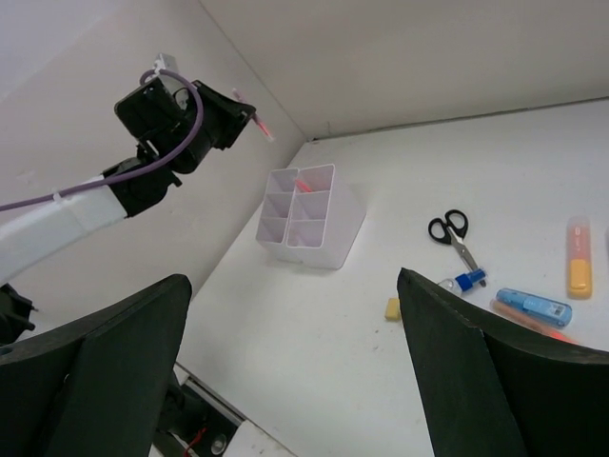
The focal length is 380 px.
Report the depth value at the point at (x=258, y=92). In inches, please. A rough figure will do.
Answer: 42 in or so.
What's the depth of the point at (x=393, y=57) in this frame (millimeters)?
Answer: 782 mm or so.
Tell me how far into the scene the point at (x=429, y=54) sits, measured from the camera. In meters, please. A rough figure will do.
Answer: 0.74 m from the camera.
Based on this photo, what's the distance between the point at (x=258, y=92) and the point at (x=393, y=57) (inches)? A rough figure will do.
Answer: Roughly 17 in.
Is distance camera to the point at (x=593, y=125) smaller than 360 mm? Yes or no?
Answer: no
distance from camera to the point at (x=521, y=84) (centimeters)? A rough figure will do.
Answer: Roughly 69 cm from the viewpoint.
